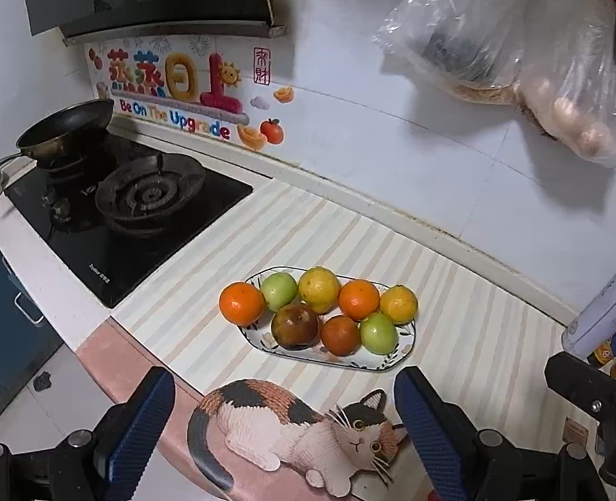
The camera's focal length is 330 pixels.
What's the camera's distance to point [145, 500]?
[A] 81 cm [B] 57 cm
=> A
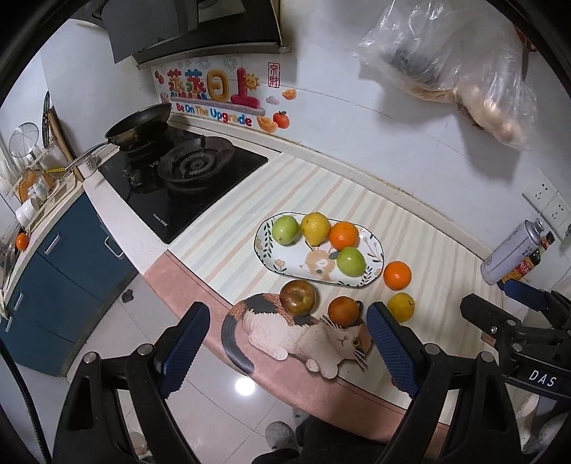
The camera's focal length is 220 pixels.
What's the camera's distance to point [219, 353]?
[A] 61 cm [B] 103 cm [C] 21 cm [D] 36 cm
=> D
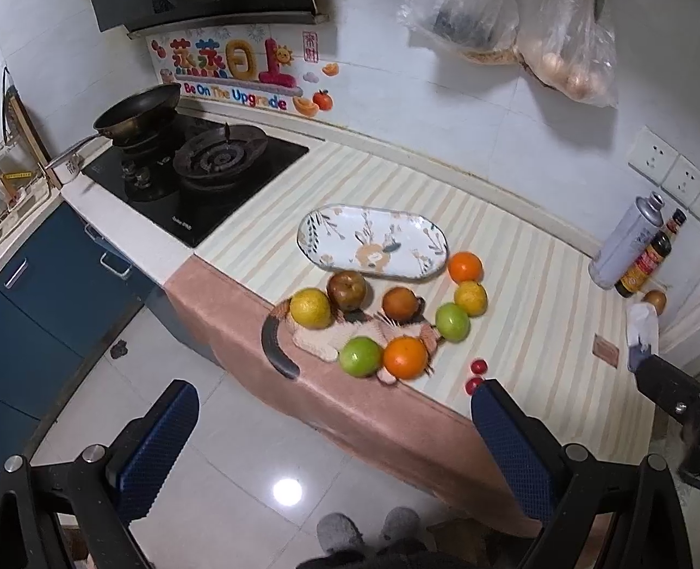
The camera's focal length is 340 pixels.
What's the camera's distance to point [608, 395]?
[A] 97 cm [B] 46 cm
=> B
